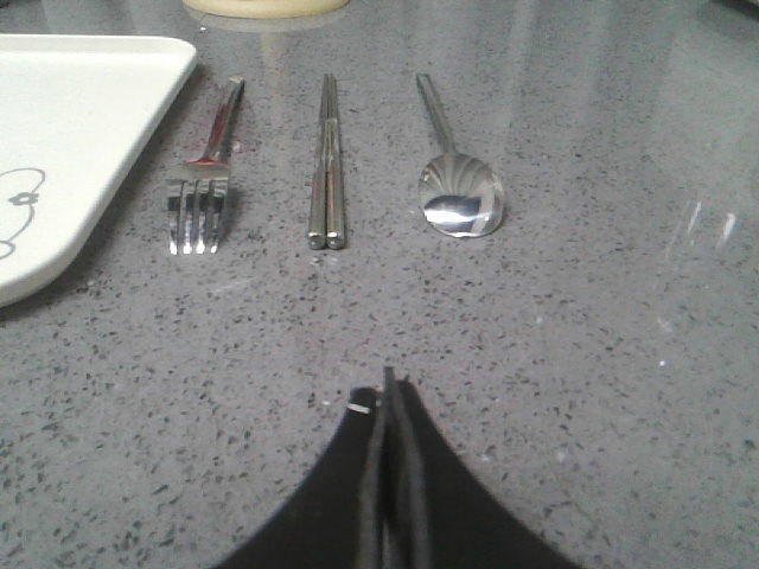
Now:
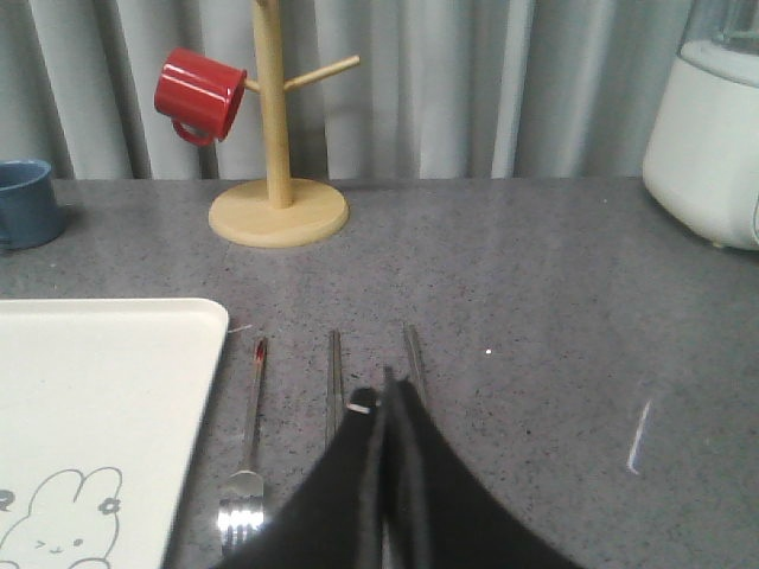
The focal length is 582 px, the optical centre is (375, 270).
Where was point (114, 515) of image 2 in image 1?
[29, 206]
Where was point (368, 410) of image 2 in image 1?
on the gripper
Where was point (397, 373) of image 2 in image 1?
[409, 109]
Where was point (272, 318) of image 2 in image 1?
[252, 67]
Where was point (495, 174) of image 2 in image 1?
out of view
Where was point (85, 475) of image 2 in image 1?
[1, 175]
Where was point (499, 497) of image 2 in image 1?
[544, 205]
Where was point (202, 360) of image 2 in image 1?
[161, 93]
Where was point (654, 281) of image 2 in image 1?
[722, 49]
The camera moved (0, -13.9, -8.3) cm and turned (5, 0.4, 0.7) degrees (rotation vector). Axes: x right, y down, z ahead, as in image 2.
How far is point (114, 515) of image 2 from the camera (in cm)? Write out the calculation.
Same point in image 1: (29, 206)
Lens distortion: small
With the camera's turn undone = (29, 206) rotated by (-5, -0.4, -0.7) degrees = (25, 261)
Parallax in y = 261 - 515 = -254 px
Pixels from centre = 261 - 270 = -9 px
Depth = (focal length * move down - pixels from centre * move ahead) / parallax = (582 * (-13.9) - (-9) * (-8.3)) / (-254) = (-8089.8 - 74.7) / (-254) = -8164.5 / (-254) = 32.1 cm
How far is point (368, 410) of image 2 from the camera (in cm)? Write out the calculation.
Same point in image 1: it moves with the camera, so can't triangulate
Depth by eye: about 10.0 cm
